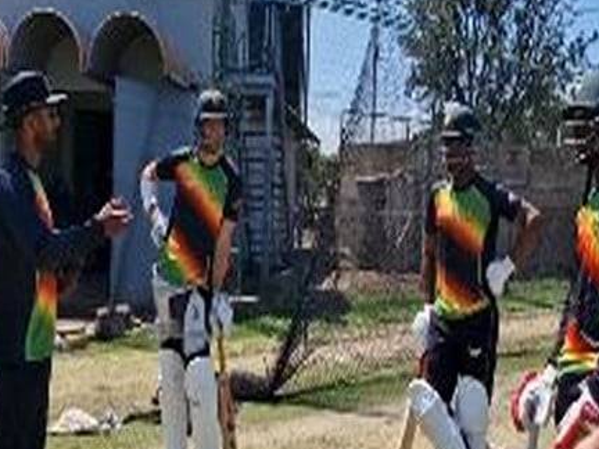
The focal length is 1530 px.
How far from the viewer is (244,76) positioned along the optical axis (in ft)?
80.8

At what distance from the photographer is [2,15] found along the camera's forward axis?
83.6 feet

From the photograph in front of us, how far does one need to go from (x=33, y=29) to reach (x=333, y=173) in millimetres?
10206

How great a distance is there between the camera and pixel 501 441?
1092 cm

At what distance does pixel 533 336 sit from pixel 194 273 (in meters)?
10.7

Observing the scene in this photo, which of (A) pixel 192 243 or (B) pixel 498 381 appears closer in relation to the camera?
(A) pixel 192 243

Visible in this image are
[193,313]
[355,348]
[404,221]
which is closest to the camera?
[193,313]

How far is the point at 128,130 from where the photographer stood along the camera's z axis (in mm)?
21271

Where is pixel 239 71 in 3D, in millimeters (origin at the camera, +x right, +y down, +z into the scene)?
(-991, -2518, 25214)

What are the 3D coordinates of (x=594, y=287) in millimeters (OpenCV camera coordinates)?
(1172, 251, 6083)

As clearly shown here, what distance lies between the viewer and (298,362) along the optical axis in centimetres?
1337

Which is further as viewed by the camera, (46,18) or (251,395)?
(46,18)

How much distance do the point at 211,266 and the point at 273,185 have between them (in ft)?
50.9

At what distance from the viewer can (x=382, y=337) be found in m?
17.8

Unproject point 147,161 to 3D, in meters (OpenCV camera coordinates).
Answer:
(-2.13, -0.89, 21.62)

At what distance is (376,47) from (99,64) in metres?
5.19

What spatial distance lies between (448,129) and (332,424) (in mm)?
3789

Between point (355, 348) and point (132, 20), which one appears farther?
point (132, 20)

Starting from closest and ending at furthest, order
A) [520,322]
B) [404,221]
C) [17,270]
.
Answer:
[17,270]
[520,322]
[404,221]

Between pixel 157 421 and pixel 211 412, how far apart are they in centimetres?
285

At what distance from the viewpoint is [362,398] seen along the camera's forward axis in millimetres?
12926

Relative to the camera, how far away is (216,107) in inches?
350

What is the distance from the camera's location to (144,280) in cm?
2121
